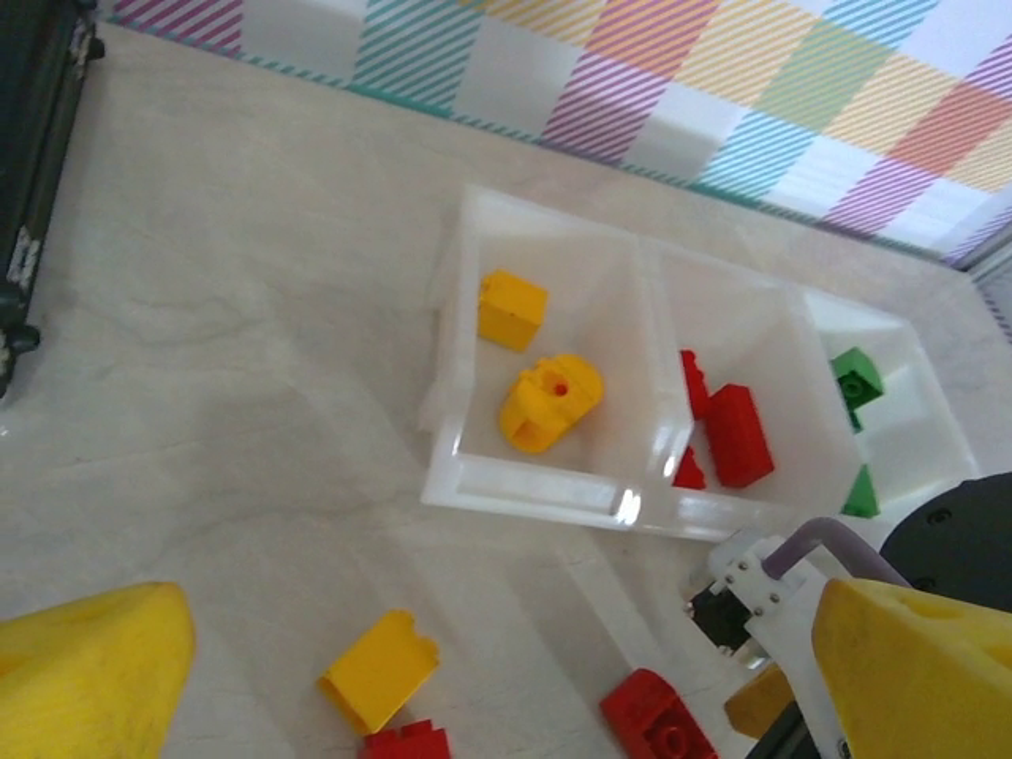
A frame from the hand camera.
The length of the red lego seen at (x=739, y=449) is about 6.6 cm.
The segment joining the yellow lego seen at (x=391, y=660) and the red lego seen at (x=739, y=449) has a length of 26.3 cm.
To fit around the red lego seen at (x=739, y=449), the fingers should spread 3.5 cm.
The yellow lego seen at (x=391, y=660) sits 25.9 cm from the camera.
